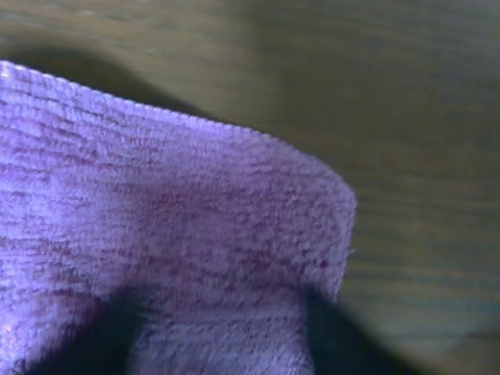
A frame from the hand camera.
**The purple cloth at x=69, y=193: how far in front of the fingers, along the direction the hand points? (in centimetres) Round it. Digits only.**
1

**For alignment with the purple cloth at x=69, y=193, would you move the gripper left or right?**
left

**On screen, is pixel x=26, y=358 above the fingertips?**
no

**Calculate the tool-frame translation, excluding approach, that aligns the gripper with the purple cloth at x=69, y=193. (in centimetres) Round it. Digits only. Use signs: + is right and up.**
-4, 3

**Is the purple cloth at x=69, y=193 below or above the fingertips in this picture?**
above

